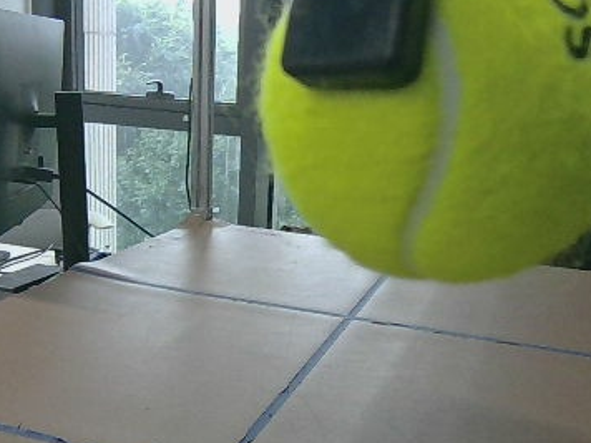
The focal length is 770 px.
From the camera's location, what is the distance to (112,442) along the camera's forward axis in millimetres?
621

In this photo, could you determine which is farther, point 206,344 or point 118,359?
point 206,344

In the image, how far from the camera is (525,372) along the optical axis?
2.651 feet

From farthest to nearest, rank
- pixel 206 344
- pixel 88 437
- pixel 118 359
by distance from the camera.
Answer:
1. pixel 206 344
2. pixel 118 359
3. pixel 88 437

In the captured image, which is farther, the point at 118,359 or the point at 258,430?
the point at 118,359

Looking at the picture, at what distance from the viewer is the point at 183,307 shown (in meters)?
0.96

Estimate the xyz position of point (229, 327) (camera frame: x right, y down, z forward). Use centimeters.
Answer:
(-7.6, 12.4, 89.5)

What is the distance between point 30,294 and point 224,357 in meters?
0.32

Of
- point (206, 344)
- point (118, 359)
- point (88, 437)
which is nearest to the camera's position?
point (88, 437)

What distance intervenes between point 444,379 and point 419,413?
3.53 inches

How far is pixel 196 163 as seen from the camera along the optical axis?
1415 millimetres

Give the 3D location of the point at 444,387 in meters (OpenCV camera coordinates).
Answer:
(0.148, 0.165, 0.759)

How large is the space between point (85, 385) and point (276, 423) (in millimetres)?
191

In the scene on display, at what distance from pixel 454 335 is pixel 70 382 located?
0.44 metres

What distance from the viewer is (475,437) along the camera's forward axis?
2.162 ft

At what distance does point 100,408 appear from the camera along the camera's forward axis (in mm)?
680

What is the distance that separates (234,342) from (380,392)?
0.617ft

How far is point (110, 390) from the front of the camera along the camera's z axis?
0.71 meters

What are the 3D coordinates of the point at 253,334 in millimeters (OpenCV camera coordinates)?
(-48, 129, 880)

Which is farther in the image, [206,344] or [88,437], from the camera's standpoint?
[206,344]

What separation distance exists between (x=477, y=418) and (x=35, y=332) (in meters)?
0.48

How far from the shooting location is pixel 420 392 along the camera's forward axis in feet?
2.44

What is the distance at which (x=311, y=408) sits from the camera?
0.70m
